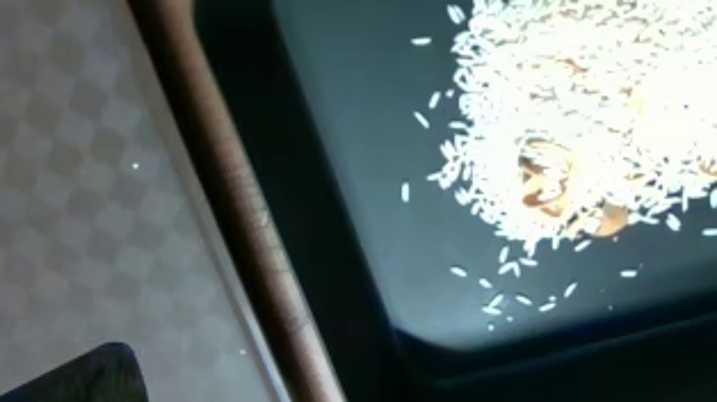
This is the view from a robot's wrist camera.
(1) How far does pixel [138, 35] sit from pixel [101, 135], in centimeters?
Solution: 4.1 centimeters.
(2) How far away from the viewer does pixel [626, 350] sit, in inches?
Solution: 10.4 inches.
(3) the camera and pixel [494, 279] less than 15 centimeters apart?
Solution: No.
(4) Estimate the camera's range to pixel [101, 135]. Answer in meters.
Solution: 0.282 meters.
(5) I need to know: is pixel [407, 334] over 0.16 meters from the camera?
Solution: Yes.
